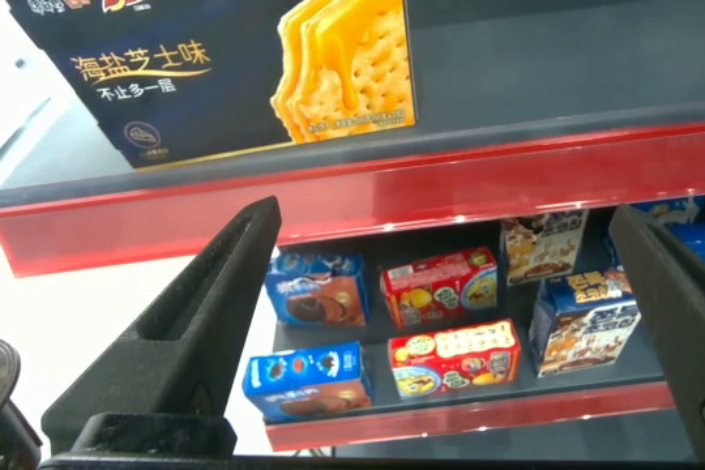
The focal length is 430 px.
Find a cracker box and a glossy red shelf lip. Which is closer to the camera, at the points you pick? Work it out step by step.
Cracker box: pixel (451, 359), depth ≈ 46.4 cm
Glossy red shelf lip: pixel (598, 169), depth ≈ 23.0 cm
Depths: 23.0 < 46.4
Answer: glossy red shelf lip
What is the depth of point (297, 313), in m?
0.571
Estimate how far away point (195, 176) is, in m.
0.228
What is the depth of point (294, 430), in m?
0.498
